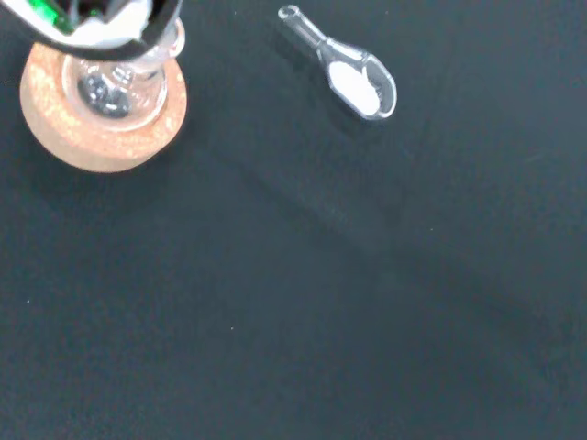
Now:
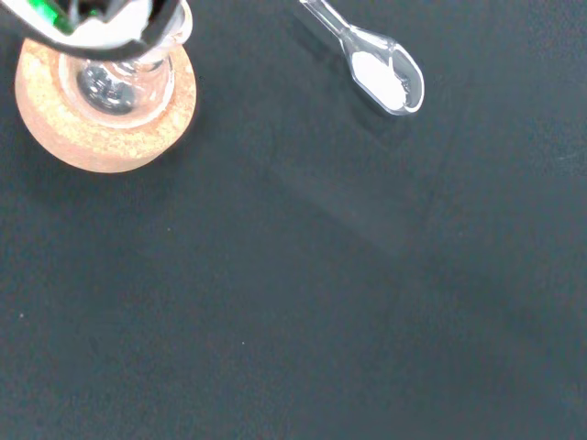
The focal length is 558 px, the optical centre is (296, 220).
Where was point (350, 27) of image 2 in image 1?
[327, 40]
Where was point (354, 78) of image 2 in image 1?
[331, 86]
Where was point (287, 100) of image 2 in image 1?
[270, 106]
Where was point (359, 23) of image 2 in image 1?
[335, 35]
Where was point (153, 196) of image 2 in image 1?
[147, 194]
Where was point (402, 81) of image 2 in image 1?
[376, 88]
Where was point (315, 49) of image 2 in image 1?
[295, 60]
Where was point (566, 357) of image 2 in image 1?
[533, 345]
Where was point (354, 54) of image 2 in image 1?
[331, 64]
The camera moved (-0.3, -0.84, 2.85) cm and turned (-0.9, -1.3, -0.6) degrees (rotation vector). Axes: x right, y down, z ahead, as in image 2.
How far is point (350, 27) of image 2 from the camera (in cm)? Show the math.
Same point in image 1: (327, 40)
Lens distortion: small
Without the rotation = (327, 40) rotated by (0.9, 1.3, 0.6) degrees = (342, 30)
Shift in x = 342 - 350 = -8 px, too small to triangulate
Depth by eye ≈ 36.4 cm
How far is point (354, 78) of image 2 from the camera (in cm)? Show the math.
Same point in image 1: (331, 86)
Lens distortion: small
Without the rotation = (331, 86) rotated by (0.9, 1.3, 0.6) degrees = (345, 77)
Shift in x = 345 - 354 = -9 px, too small to triangulate
Depth by eye ≈ 37.2 cm
